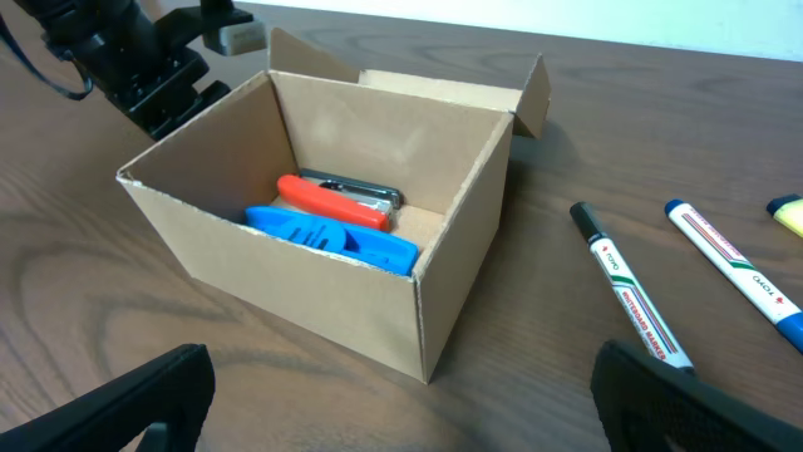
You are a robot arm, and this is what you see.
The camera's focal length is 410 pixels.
Straight-line distance, gripper fingertips to the box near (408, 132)? -> 8.2 in.
What's the straight-line gap from fingertip to the yellow highlighter? -> 13.1 in.
